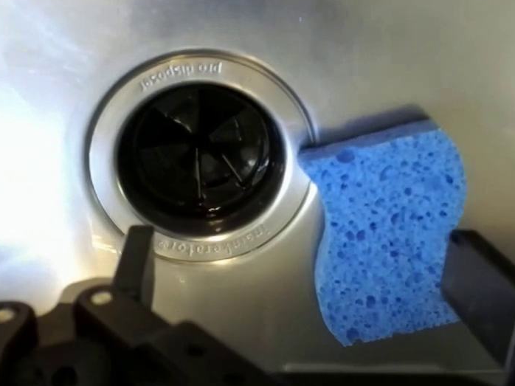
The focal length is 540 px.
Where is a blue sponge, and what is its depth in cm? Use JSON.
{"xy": [387, 176], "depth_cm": 26.6}
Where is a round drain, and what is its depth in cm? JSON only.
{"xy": [201, 161], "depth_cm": 31.2}
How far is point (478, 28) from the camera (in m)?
0.25
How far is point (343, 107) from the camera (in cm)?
26.3
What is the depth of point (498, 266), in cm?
13.3
